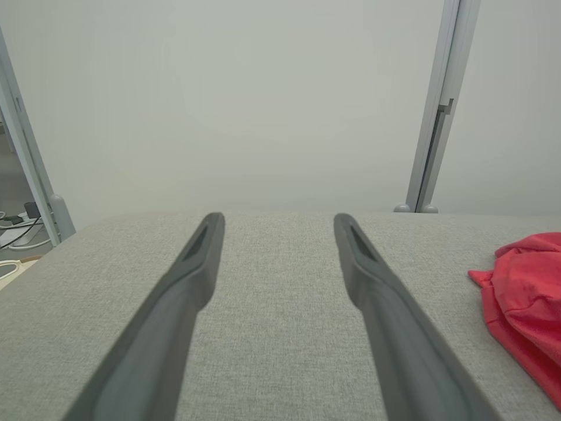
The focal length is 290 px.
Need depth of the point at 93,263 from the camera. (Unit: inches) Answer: 13.6
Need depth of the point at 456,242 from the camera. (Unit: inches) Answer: 13.7
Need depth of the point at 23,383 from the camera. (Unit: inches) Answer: 8.3
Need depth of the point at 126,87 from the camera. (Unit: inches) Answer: 25.7
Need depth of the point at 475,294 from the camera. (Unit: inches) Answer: 10.5
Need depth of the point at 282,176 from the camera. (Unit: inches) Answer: 28.4
